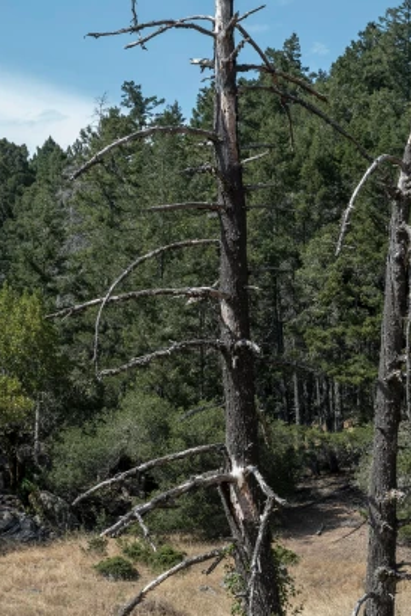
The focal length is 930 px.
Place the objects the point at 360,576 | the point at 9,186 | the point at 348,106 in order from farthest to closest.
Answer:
the point at 9,186, the point at 348,106, the point at 360,576

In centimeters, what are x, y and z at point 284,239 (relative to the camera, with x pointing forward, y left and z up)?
(4404, -375, 321)

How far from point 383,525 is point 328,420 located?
43.4 meters

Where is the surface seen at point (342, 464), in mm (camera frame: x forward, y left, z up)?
(45682, -6822, -7752)

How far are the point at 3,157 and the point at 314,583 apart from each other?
53290mm

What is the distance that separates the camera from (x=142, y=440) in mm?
35913

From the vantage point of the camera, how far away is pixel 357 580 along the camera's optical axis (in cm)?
3038

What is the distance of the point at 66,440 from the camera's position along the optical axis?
37.1 meters

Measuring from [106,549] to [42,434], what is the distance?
26.7ft

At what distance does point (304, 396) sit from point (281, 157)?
43.7 feet

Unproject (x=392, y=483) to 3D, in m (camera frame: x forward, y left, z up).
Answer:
(7.62, -1.55, -1.45)

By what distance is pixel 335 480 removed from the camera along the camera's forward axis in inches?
1728

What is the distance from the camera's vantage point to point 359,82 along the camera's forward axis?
6589 centimetres

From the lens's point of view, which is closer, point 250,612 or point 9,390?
point 250,612

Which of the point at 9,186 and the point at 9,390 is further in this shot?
the point at 9,186

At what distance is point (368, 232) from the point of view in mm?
38751

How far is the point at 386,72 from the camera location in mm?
66612

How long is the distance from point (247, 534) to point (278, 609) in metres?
0.68

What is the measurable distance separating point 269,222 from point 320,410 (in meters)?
11.0

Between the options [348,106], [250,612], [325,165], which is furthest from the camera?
[348,106]

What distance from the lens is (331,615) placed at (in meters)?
24.4

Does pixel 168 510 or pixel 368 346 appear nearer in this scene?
pixel 168 510

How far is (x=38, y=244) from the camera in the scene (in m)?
49.0
